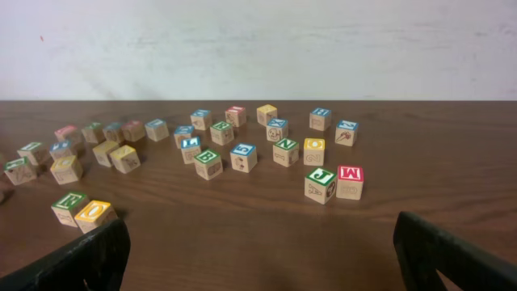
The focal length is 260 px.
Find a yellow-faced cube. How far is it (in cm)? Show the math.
Location: (315, 144)
Endpoints: (304, 151), (324, 151)
Apparent size = 324 − 304 = 20 px
Real size ≈ 2.9 cm
Distance from the camera = focal length × real size / apparent size = 260 × 2.9 / 20 = 37.7 cm
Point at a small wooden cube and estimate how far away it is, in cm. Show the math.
Location: (320, 179)
Endpoints: (305, 179), (335, 191)
Apparent size = √((335 − 305)² + (191 − 179)²) = 32 px
Real size ≈ 4.1 cm
Distance from the camera = focal length × real size / apparent size = 260 × 4.1 / 32 = 33.3 cm
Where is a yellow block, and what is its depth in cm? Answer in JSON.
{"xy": [92, 211], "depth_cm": 30.6}
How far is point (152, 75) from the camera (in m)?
0.654
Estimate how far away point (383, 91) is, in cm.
57.3
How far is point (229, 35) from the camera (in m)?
0.569
